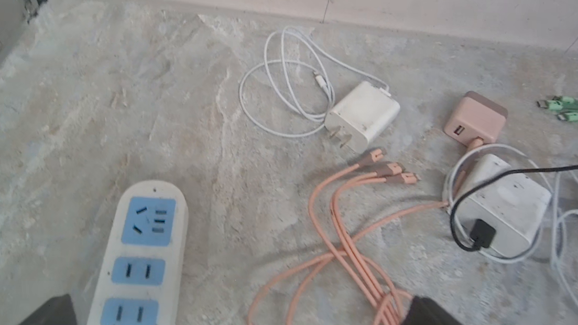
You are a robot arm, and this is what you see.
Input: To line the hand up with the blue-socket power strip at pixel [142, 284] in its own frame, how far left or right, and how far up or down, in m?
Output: left by 0.061 metres, down by 0.110 metres
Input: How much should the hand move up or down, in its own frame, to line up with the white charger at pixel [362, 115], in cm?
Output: down by 6.5 centimetres
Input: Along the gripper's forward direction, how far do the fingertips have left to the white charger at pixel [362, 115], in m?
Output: 0.234 metres
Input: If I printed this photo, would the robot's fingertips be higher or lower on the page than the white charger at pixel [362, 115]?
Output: lower
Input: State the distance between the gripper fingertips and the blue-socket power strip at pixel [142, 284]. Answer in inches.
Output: 6.3 inches
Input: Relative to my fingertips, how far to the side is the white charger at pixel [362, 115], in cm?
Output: right by 12.0 centimetres
